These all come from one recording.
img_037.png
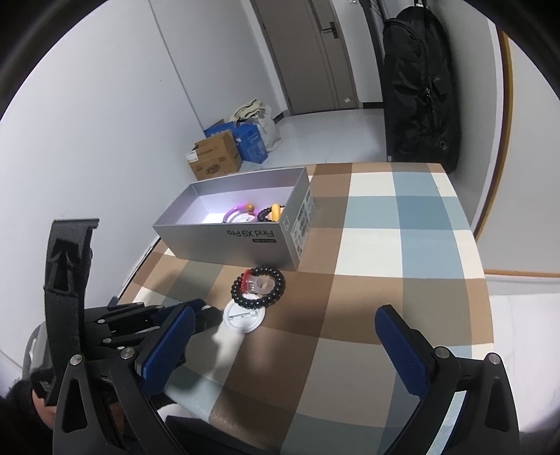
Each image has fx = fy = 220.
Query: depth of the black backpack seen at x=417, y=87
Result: Roughly 28.1 cm from the viewpoint.
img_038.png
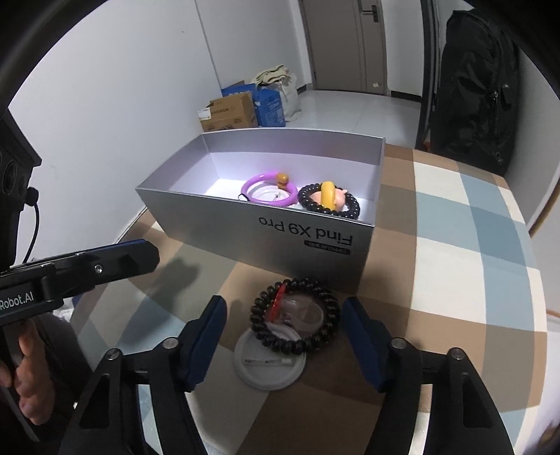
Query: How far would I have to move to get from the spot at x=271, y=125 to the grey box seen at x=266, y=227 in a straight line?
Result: Approximately 129.2 cm.
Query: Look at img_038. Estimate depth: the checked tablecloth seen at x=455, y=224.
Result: The checked tablecloth seen at x=455, y=224 sits about 14.7 cm away.
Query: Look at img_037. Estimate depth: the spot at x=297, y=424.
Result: That's 11.0 cm.
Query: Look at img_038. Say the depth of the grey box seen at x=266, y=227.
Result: The depth is 11.1 cm.
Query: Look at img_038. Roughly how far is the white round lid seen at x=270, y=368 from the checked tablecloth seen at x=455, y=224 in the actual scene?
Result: The distance is about 18.5 cm.
